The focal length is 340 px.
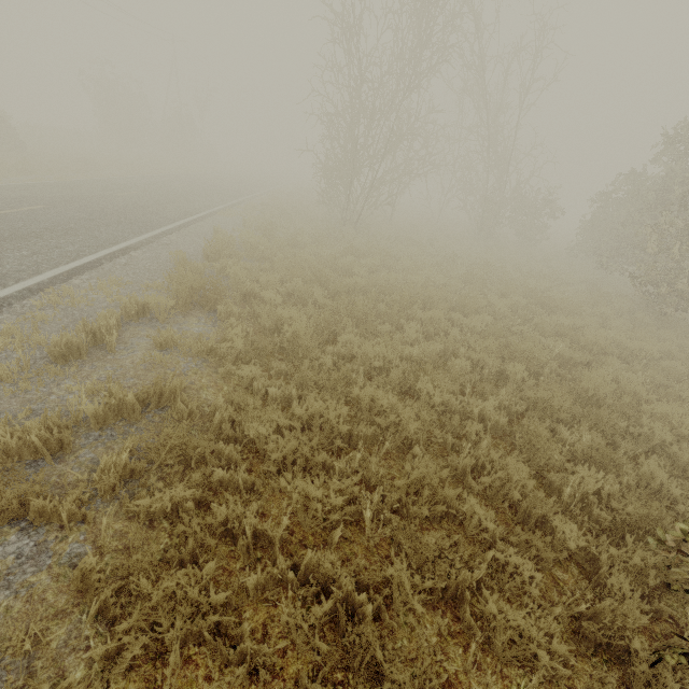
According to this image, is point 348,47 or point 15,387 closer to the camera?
point 15,387

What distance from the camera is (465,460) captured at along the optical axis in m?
4.22

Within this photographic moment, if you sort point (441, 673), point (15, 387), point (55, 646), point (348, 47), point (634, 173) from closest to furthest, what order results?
point (55, 646), point (441, 673), point (15, 387), point (348, 47), point (634, 173)

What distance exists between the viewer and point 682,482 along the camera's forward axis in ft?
14.3

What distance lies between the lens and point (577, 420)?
18.1 feet

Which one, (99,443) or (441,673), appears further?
(99,443)

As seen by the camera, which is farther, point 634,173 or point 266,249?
point 634,173

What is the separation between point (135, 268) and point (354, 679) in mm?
8893

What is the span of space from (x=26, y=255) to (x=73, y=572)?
768 centimetres

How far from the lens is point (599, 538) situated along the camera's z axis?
12.4ft

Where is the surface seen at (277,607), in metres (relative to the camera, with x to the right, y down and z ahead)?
(-0.55, 2.15, 2.81)

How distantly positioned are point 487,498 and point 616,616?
1.45 metres

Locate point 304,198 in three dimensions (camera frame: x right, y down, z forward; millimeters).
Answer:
(-2948, -10652, 25156)

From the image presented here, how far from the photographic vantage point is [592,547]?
3525mm

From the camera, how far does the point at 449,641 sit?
281 centimetres

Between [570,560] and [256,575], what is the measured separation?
323 cm

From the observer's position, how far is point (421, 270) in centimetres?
1293

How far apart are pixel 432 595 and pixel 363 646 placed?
98cm

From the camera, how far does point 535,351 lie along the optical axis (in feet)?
22.8

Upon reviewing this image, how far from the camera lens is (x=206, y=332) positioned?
20.6 ft

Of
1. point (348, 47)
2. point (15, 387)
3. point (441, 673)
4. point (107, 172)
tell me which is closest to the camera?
point (441, 673)

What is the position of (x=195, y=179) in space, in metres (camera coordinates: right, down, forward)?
(-10.82, -11.99, 25.00)
